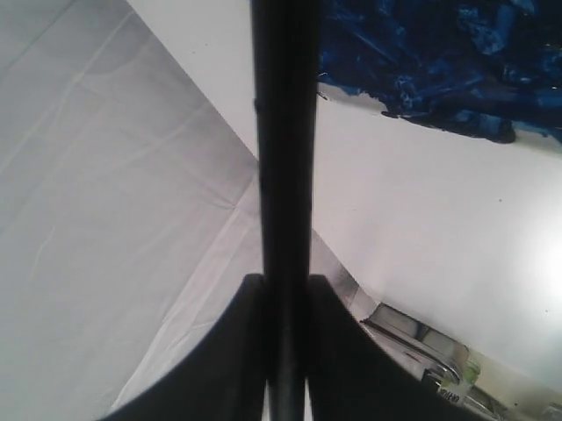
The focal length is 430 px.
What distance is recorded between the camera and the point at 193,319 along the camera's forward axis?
0.746 metres

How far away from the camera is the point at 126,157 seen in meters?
0.569

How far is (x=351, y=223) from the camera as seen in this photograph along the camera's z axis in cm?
63.1

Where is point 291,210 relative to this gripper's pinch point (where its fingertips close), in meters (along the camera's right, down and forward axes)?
(0.001, -0.028, -0.032)

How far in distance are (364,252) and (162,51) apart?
1.440 feet

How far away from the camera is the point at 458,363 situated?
912 millimetres

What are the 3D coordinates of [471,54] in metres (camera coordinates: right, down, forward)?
(0.104, -0.075, 0.239)

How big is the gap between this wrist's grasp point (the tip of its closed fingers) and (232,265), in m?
0.668

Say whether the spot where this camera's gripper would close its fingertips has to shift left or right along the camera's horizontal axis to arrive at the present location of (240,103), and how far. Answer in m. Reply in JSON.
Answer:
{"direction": "left", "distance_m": 0.048}

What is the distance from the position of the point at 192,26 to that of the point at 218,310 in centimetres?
52.7

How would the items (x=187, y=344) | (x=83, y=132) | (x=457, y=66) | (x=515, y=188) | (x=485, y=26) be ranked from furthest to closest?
1. (x=187, y=344)
2. (x=83, y=132)
3. (x=515, y=188)
4. (x=457, y=66)
5. (x=485, y=26)

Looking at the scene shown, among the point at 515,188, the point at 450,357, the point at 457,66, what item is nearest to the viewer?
the point at 457,66

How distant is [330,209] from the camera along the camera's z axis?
0.635 metres

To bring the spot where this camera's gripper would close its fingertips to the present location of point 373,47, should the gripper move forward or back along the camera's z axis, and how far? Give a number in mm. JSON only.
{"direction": "forward", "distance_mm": 162}

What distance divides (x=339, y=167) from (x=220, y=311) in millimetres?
432

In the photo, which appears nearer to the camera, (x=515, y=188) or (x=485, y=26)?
(x=485, y=26)

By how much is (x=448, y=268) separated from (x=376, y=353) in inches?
20.46

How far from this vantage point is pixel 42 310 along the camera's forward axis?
0.549 meters

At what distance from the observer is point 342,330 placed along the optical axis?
8.7 cm

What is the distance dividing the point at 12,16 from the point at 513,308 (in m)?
0.650

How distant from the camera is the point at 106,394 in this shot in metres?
0.663

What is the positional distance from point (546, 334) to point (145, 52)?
0.614 metres

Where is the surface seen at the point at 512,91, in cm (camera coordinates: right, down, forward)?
(13.0, -5.6, 24.5)

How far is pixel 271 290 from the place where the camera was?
0.101 m

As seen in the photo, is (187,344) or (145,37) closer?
(145,37)

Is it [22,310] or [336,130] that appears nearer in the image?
[336,130]

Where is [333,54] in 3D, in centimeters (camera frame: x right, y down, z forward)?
(3.8, -9.8, 31.2)
